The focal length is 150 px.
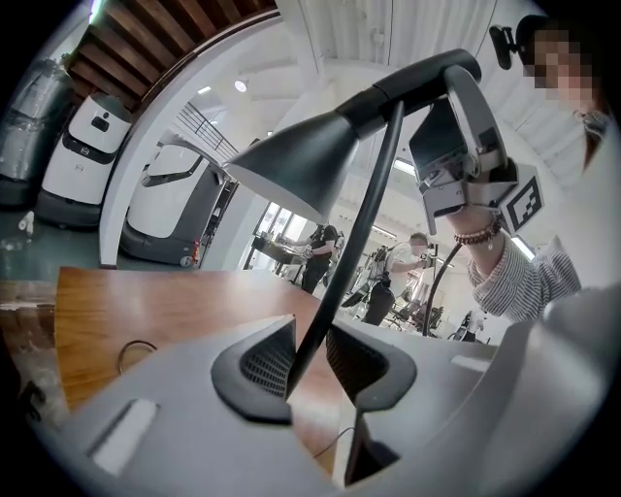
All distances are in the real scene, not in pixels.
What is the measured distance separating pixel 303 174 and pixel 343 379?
14.4cm

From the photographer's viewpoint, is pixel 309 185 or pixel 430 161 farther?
pixel 430 161

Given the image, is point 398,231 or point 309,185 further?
point 398,231

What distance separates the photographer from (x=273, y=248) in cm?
172.2

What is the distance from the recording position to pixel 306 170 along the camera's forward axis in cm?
9.9

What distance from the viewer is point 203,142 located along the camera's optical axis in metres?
4.034

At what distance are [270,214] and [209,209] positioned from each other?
17.011 feet

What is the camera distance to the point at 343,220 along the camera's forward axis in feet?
15.024

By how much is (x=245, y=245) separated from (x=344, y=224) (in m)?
3.745

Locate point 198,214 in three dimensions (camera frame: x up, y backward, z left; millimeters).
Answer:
(306, -1148, 1025)

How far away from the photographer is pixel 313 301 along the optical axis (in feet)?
2.783

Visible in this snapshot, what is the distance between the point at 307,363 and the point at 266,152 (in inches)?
6.29

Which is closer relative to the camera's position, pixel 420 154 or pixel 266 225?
pixel 420 154

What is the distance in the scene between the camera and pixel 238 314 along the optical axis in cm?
39.0

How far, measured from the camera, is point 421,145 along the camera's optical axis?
142 mm

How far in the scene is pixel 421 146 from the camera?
14.3 cm

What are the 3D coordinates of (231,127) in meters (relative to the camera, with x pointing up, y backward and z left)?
(5.059, -4.730, 3.297)
